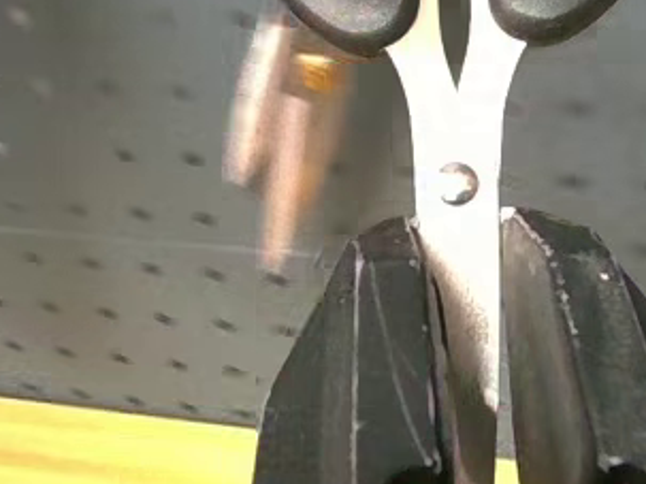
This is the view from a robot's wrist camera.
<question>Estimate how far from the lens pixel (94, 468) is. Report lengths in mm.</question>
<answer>Estimated at 355 mm.</answer>
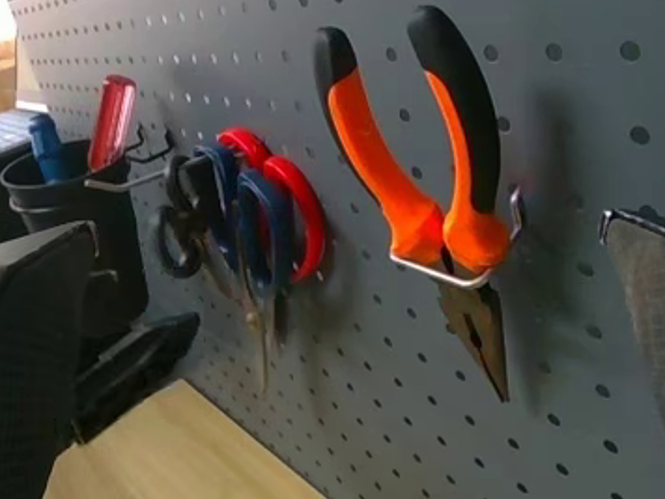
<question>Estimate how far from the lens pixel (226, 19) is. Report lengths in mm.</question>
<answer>Estimated at 351 mm.</answer>
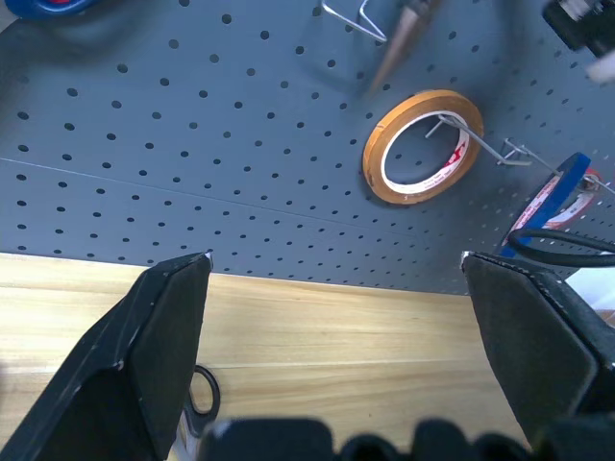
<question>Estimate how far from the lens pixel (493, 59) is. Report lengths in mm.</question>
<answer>Estimated at 275 mm.</answer>
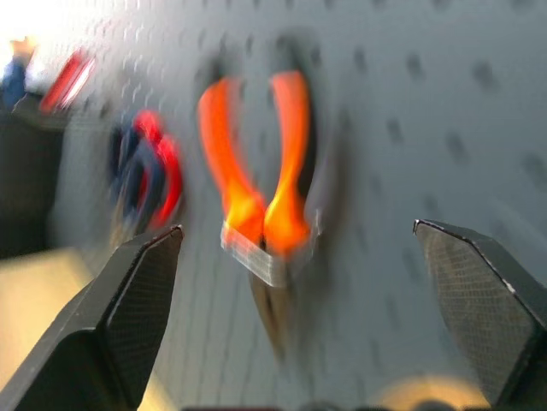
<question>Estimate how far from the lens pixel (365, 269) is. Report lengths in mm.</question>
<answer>Estimated at 142 mm.</answer>
